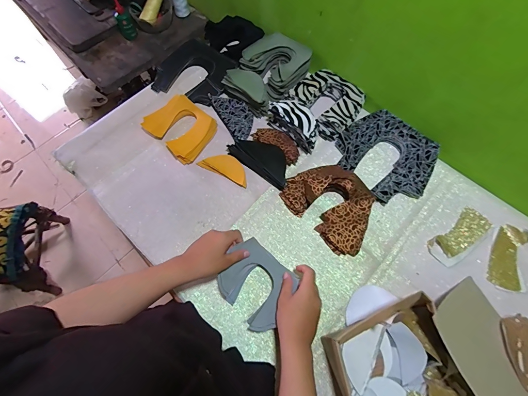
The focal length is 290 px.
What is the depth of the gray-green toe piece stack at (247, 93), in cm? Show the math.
Edge pixels: (224, 76), (268, 109)
Physical size ≈ 13.1 cm
Apparent size = √((268 - 224)² + (109 - 76)²) = 55 px
Depth = focal length × physical size / apparent size = 290 × 13.1 / 55 = 69.1 cm
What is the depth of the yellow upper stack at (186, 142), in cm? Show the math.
Edge pixels: (144, 116), (194, 160)
Physical size ≈ 15.8 cm
Apparent size = √((194 - 144)² + (160 - 116)²) = 67 px
Depth = focal length × physical size / apparent size = 290 × 15.8 / 67 = 68.4 cm
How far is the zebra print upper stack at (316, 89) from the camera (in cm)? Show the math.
Edge pixels: (305, 76), (351, 124)
Physical size ≈ 15.9 cm
Apparent size = √((351 - 305)² + (124 - 76)²) = 66 px
Depth = focal length × physical size / apparent size = 290 × 15.9 / 66 = 69.9 cm
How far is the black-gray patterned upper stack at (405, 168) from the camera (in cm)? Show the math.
Edge pixels: (342, 132), (425, 187)
Physical size ≈ 21.9 cm
Apparent size = √((425 - 342)² + (187 - 132)²) = 100 px
Depth = focal length × physical size / apparent size = 290 × 21.9 / 100 = 63.5 cm
